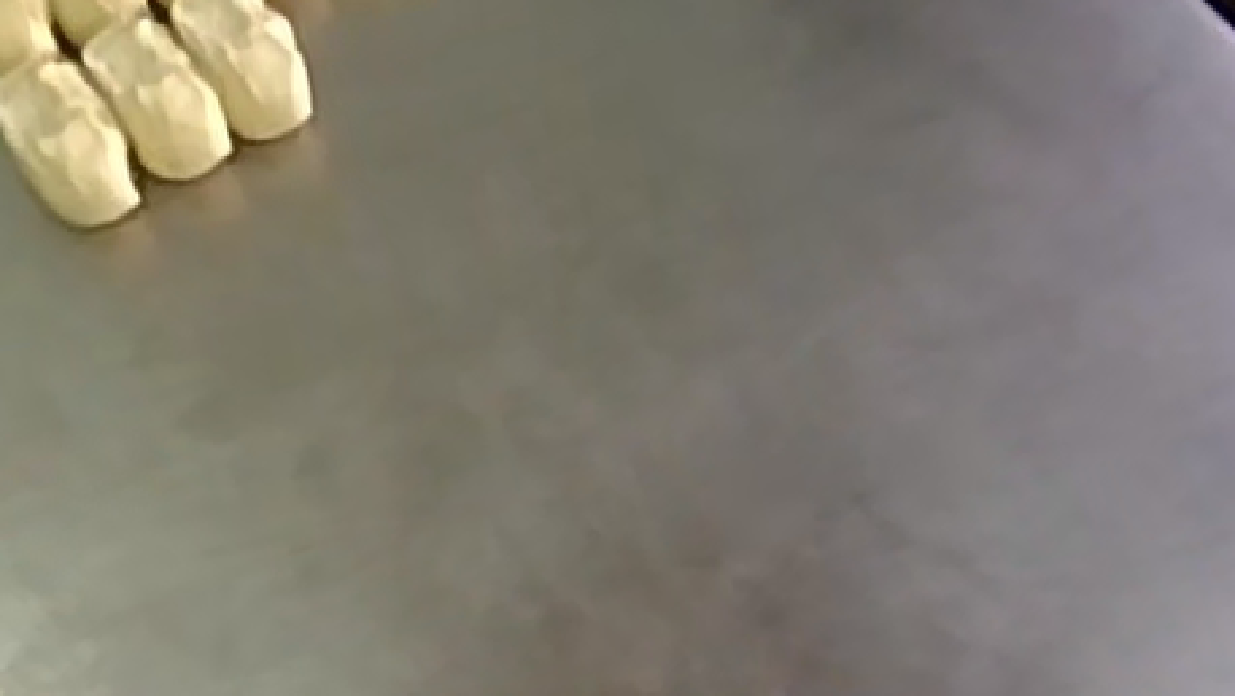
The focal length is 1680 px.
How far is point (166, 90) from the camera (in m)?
0.69
